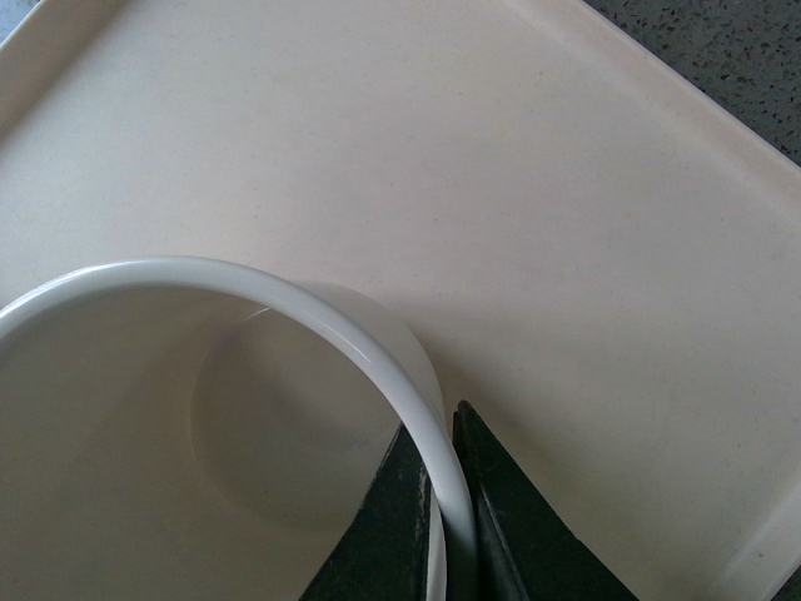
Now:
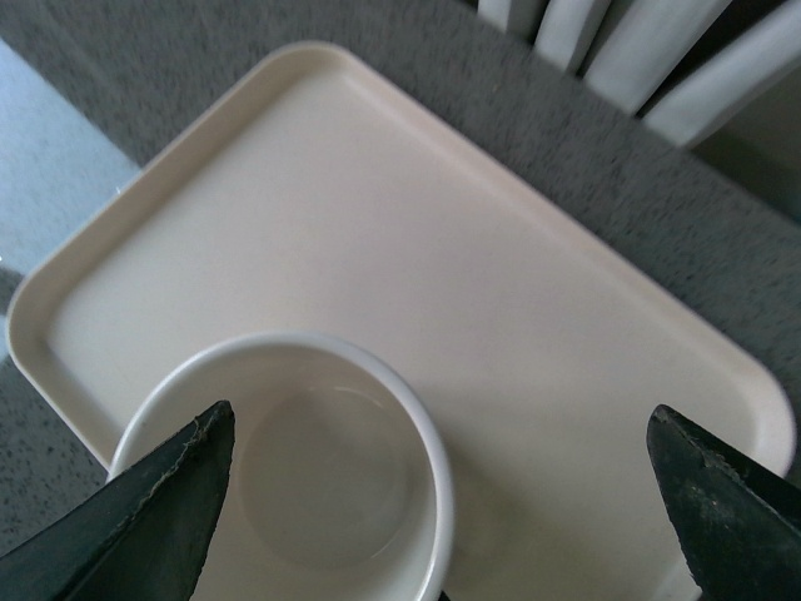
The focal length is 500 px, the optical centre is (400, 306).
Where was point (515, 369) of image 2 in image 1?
[564, 269]
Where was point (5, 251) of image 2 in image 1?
out of view
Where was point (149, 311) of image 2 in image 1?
[72, 202]
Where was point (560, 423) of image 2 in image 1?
[623, 339]
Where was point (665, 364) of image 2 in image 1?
[769, 259]
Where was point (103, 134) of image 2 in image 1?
out of view
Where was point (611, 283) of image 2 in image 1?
[699, 149]
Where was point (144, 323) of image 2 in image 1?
[67, 219]
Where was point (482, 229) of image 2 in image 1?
[520, 77]
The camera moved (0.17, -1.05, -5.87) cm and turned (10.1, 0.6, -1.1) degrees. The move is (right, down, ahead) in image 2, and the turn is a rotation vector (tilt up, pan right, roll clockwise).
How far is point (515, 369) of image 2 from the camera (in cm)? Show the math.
Same point in image 1: (564, 269)
Lens distortion: small
With the camera's turn undone = (564, 269) rotated by (-10.1, -0.6, 1.1) degrees = (559, 360)
Parallax in x = 559 - 515 = 44 px
Pixels from centre = 559 - 400 = 159 px
Depth = (focal length · move right - pixels from centre · move ahead) / parallax = (500 · 0.17 - 159 · (-5.87)) / 44 = (85 - (-933.33)) / 44 = 1018.33 / 44 = 23.1 cm
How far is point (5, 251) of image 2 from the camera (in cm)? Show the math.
Same point in image 1: out of view, so can't triangulate
Depth by eye ≈ 25.0 cm
